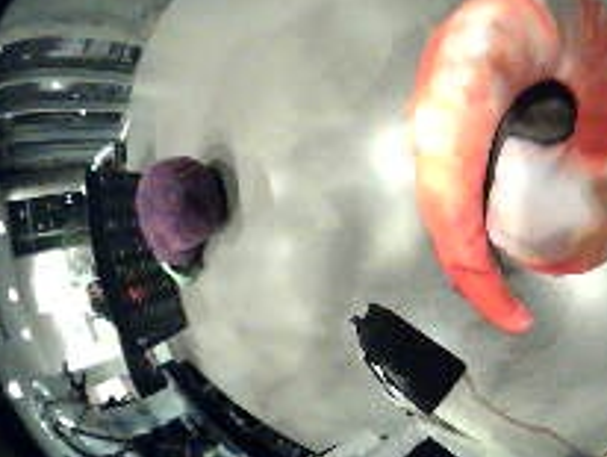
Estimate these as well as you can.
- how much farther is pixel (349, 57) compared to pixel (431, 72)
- About 0.054 m
